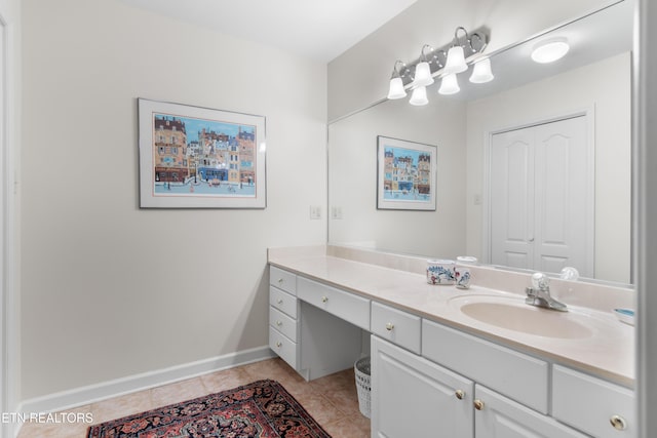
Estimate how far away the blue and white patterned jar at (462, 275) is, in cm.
166.9
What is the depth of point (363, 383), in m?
1.867
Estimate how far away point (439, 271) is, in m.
1.754
